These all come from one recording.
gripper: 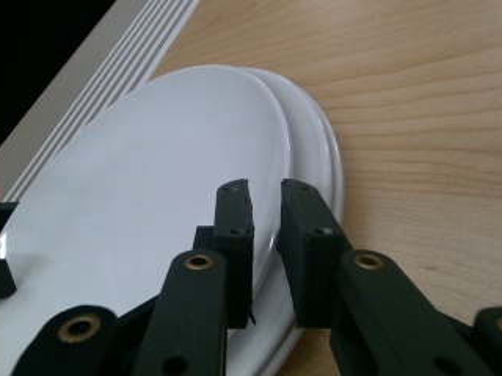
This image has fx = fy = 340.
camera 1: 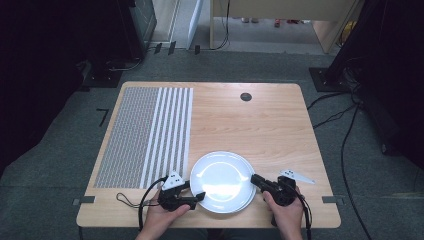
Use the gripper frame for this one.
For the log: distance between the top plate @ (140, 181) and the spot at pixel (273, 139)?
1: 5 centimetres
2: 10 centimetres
2

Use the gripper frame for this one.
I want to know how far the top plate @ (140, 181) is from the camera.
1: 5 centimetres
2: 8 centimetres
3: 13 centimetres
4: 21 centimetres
4

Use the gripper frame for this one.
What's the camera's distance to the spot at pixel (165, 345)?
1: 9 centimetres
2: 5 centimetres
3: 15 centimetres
2

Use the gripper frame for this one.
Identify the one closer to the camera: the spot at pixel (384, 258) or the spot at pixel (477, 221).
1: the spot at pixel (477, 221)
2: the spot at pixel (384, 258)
2

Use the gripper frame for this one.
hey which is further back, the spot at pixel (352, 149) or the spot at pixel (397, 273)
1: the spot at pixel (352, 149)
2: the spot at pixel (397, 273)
1

